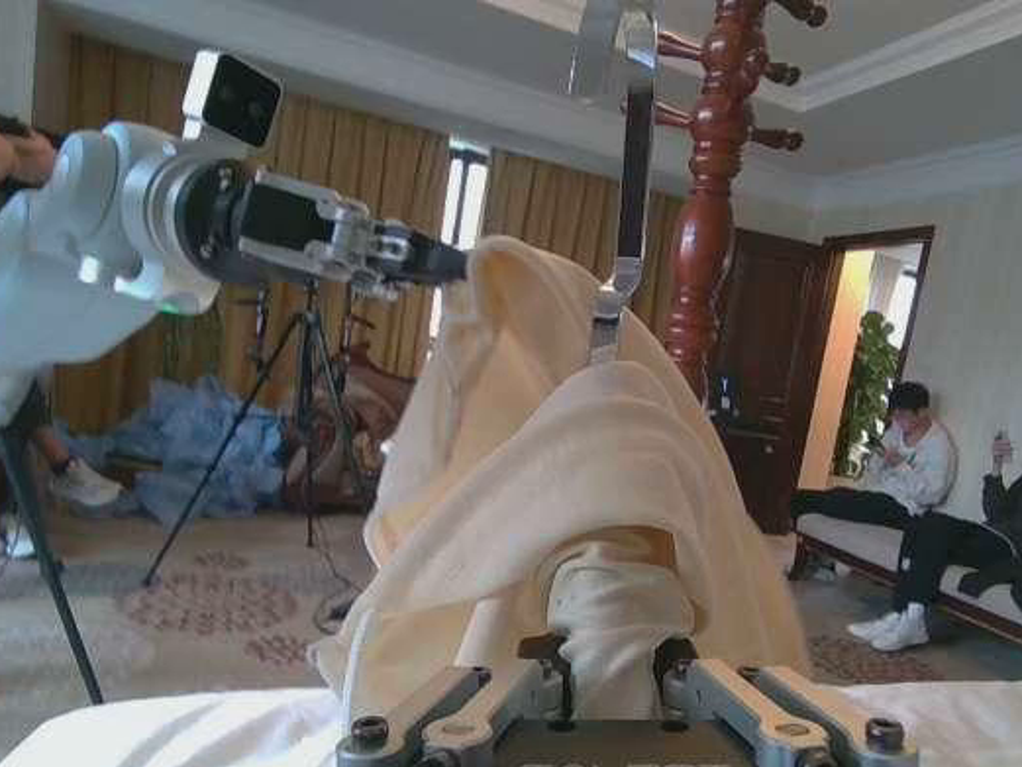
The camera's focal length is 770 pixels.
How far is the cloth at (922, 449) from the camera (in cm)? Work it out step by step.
Real size ≈ 47.0 cm
Edges: (896, 499), (938, 421)
Apparent size = √((938 - 896)² + (499 - 421)²) = 89 px
Distance from the camera = focal length × real size / apparent size = 770 × 47.0 / 89 = 406.6 cm
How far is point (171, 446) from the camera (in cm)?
352.7
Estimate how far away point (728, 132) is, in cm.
102.2
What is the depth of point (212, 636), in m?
2.295
